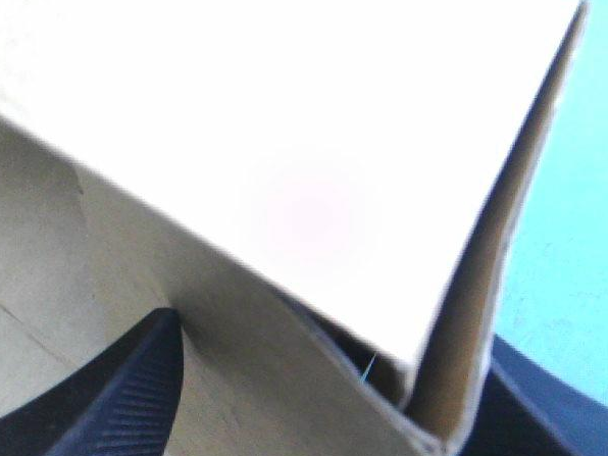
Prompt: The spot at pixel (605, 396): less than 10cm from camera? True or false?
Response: False

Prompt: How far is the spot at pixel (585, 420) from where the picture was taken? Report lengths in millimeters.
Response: 74mm.

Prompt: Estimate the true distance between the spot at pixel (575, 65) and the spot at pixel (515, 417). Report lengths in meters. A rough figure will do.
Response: 0.33m or so.

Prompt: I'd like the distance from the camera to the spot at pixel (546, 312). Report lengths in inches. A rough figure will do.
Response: 11in, roughly.

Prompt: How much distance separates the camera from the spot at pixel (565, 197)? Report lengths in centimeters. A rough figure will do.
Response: Roughly 30cm.

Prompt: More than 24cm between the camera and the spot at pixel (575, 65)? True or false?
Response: True

